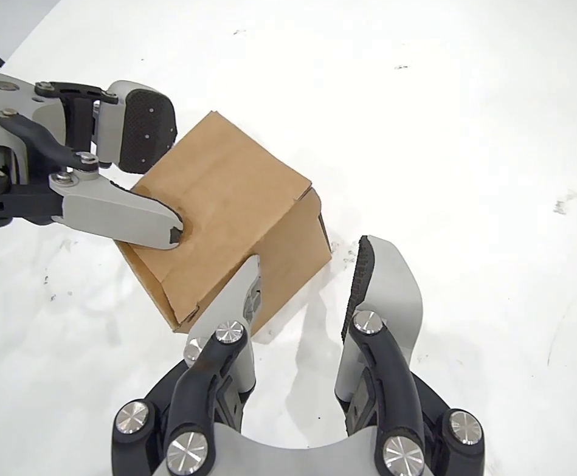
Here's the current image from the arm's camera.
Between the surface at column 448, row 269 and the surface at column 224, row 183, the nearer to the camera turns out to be the surface at column 224, row 183.
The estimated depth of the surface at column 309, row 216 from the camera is 143 millimeters.
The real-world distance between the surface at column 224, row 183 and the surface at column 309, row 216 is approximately 43 millimeters.
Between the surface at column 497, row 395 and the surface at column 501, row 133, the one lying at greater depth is the surface at column 501, row 133.
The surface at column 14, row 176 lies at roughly 124 millimeters from the camera.
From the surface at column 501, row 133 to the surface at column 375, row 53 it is 129 millimeters.
